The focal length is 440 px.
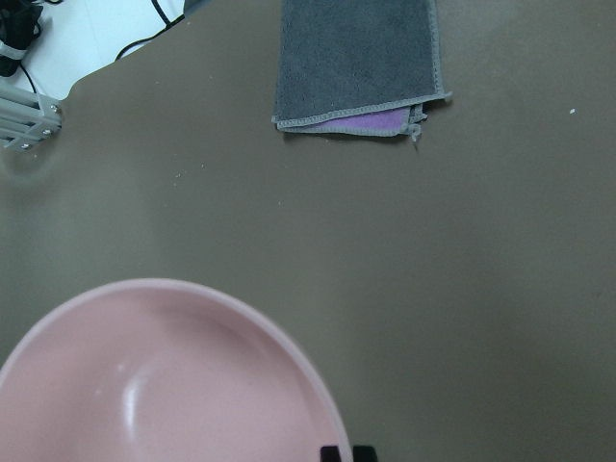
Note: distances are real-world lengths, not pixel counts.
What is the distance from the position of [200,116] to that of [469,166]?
0.772ft

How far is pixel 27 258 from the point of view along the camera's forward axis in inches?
18.88

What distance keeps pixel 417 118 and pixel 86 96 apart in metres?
0.335

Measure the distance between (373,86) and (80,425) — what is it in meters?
0.282

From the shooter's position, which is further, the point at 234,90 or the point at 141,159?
the point at 141,159

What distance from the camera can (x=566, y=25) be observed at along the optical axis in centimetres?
29.7

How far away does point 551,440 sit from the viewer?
29.2 cm

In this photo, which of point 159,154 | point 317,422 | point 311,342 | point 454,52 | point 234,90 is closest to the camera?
point 317,422

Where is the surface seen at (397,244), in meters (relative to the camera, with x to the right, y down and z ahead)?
(0.067, 0.012, 0.334)

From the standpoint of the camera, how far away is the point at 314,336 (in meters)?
0.356

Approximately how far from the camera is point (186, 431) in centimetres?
19.5

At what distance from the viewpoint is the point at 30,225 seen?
1.572 ft

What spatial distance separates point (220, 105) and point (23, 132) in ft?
0.711

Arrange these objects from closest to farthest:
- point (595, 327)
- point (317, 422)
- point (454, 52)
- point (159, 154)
point (317, 422) < point (595, 327) < point (454, 52) < point (159, 154)

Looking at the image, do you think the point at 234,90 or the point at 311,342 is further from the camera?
the point at 234,90

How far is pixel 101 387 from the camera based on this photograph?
19.4cm

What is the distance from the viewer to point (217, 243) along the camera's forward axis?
392mm

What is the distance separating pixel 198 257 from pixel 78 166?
17.3 cm

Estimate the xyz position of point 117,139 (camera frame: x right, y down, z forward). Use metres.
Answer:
(-0.188, -0.089, 0.437)

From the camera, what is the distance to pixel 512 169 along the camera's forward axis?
0.307 metres

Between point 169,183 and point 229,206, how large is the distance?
6.8 cm

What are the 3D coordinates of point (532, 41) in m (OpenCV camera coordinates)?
(0.153, -0.129, 0.304)

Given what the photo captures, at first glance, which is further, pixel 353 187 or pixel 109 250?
pixel 109 250
